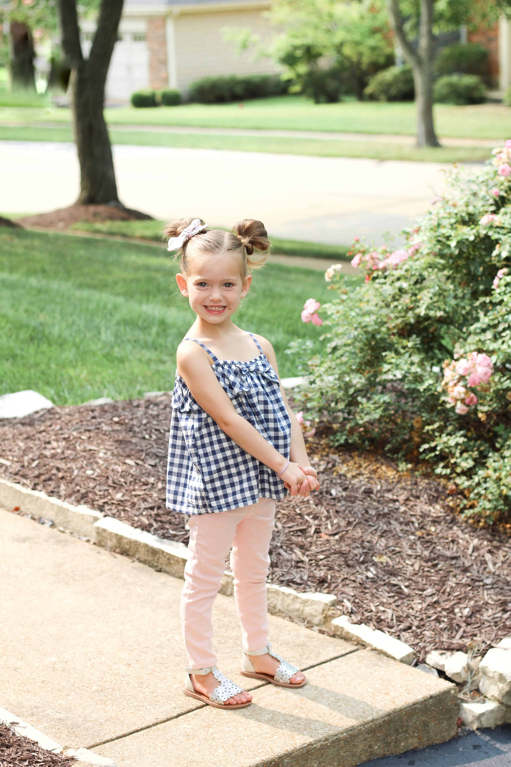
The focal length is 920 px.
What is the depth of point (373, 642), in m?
3.305
